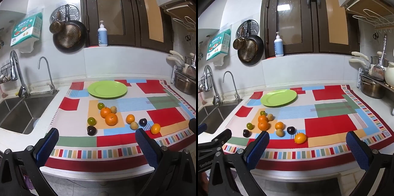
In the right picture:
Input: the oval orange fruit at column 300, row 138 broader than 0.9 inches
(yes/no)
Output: yes
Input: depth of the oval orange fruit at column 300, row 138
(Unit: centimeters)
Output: approx. 25.3 centimeters
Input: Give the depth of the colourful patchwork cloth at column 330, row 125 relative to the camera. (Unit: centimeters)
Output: approx. 32.8 centimeters
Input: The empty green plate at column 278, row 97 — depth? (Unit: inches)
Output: approx. 21.5 inches
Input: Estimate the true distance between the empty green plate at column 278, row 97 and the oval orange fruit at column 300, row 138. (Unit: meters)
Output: approx. 0.359 meters
